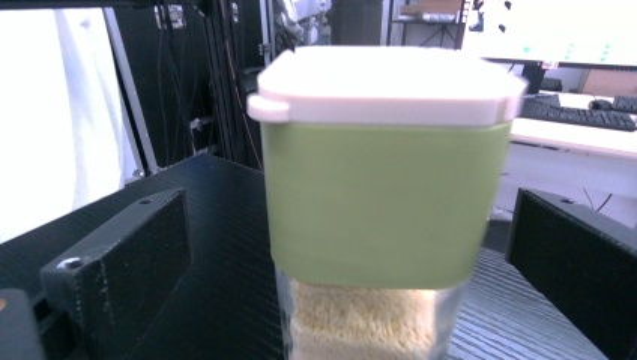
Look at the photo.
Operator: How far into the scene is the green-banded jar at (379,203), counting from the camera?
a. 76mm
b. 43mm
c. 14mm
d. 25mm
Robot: a
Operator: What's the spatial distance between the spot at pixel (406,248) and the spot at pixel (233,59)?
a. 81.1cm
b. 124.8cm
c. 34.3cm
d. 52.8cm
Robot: b
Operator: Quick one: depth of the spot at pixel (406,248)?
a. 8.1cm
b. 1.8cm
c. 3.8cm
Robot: a
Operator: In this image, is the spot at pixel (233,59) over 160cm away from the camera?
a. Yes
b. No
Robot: b
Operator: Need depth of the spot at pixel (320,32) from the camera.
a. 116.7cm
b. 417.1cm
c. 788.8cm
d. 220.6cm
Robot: d
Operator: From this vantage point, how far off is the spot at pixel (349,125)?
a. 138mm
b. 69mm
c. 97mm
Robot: b
